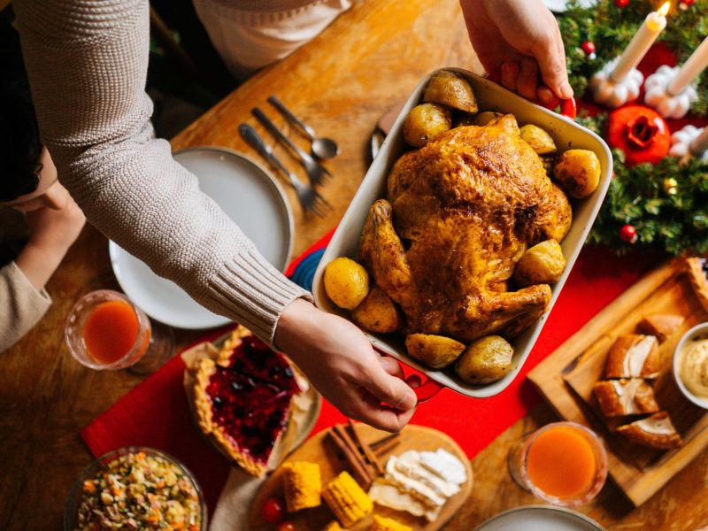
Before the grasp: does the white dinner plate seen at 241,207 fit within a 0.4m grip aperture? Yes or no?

Yes

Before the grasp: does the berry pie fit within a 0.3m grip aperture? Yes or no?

Yes

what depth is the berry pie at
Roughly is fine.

Estimated at 1.2m.

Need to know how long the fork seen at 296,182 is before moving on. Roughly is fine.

Around 0.2m, longest side.

